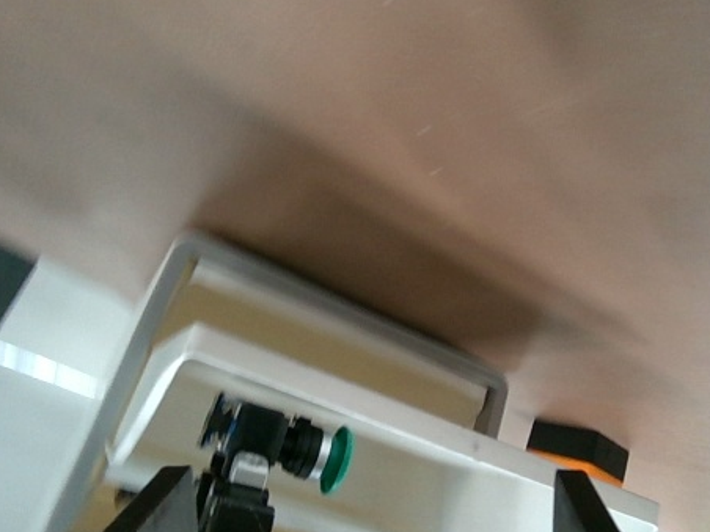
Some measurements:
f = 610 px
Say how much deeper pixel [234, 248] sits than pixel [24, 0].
19.9 centimetres farther.
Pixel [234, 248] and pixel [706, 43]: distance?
Close to 35.3 centimetres.
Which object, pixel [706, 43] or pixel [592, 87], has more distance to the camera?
Pixel [592, 87], I'd say.
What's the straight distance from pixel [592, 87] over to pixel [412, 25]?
About 5.4 centimetres, straight-line.
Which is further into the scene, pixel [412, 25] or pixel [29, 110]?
pixel [29, 110]
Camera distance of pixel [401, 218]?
Approximately 29.5 centimetres.
